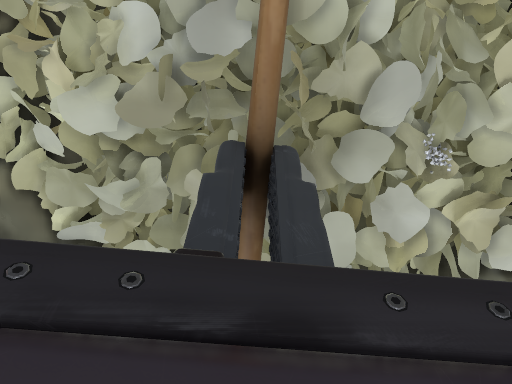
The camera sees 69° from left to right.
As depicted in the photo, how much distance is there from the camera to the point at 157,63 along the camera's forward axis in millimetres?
188

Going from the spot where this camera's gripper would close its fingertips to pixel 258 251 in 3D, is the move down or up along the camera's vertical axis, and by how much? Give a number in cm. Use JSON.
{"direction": "down", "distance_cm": 3.9}

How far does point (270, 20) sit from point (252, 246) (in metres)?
0.091

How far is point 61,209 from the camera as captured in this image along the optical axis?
0.799ft

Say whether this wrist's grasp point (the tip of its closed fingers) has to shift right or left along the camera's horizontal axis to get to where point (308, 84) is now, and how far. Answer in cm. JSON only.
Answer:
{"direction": "right", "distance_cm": 2.8}

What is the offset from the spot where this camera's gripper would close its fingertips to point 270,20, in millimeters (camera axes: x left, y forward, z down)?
(-5, -24, -51)

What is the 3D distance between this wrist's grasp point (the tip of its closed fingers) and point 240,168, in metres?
0.027

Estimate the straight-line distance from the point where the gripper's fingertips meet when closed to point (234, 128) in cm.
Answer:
5.4

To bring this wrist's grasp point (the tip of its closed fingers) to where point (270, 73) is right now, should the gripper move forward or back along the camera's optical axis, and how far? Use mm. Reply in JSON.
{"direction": "back", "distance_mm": 19}

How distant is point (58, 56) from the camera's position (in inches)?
7.87

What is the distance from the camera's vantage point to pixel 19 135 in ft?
0.822

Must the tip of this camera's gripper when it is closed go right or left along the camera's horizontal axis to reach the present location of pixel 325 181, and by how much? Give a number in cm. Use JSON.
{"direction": "right", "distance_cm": 3.7}

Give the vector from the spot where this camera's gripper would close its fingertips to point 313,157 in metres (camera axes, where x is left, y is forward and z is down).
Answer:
(-0.031, 0.042, -0.006)

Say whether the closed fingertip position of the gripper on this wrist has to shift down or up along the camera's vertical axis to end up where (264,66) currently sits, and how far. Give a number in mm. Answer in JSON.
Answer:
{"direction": "up", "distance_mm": 36}

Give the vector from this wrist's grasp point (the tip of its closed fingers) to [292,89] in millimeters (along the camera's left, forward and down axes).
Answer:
(-19, 36, -42)

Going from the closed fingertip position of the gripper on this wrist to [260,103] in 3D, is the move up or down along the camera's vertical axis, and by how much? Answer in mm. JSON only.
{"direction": "up", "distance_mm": 22}

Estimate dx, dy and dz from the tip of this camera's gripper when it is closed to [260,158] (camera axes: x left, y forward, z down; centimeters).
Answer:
(-0.1, -1.0, -0.1)

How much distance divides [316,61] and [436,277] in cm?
16.9

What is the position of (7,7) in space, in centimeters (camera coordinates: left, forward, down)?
(14.2, 21.4, -10.5)

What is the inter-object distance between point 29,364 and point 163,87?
0.478 feet
